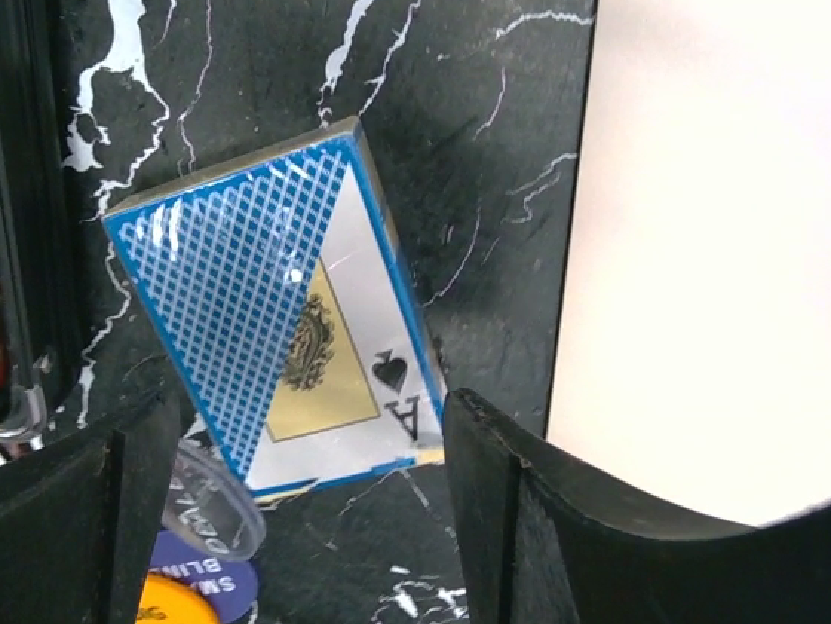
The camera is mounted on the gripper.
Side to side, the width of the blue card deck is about 65 millimetres.
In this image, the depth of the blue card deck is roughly 160 millimetres.
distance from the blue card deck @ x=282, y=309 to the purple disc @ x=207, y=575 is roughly 120 millimetres
